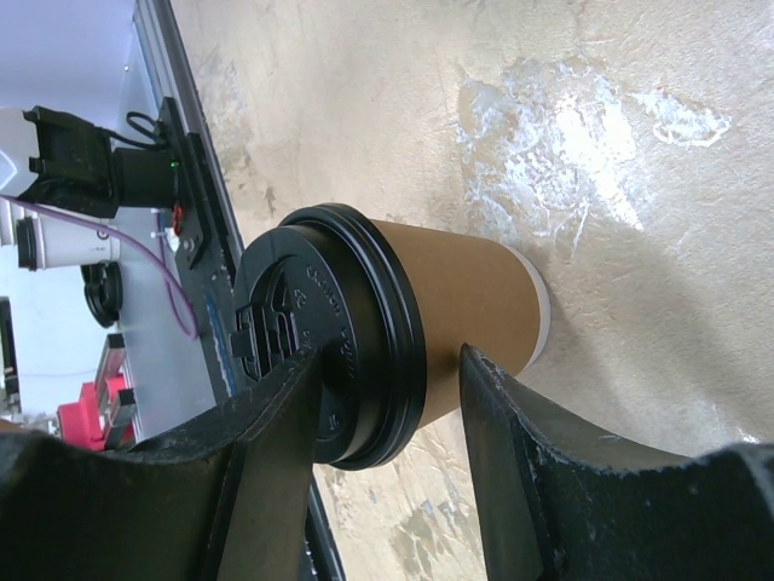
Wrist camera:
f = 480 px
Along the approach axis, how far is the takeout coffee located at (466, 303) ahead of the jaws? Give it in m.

0.015 m

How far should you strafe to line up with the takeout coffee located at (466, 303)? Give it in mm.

right by 24 mm

